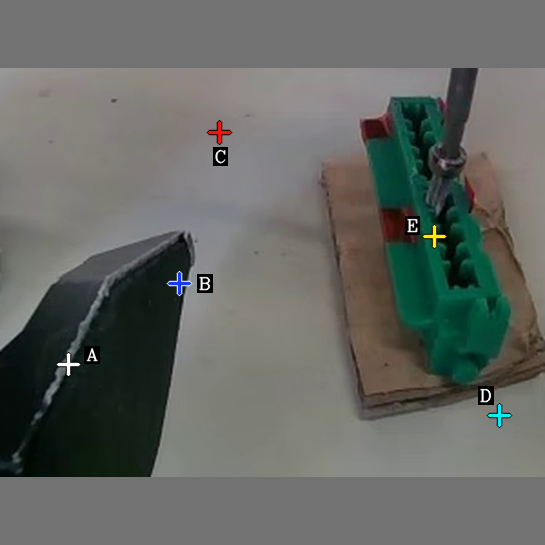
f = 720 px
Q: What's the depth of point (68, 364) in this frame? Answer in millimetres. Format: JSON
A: {"estimate_mm": 68}
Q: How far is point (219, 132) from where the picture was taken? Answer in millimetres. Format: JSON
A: {"estimate_mm": 142}
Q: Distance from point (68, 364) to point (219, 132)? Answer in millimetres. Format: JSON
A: {"estimate_mm": 82}
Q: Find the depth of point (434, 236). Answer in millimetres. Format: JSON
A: {"estimate_mm": 97}
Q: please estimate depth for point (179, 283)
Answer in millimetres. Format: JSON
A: {"estimate_mm": 101}
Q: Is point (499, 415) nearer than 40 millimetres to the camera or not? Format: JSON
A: {"estimate": false}
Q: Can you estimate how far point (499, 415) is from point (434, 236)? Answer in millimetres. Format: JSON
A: {"estimate_mm": 26}
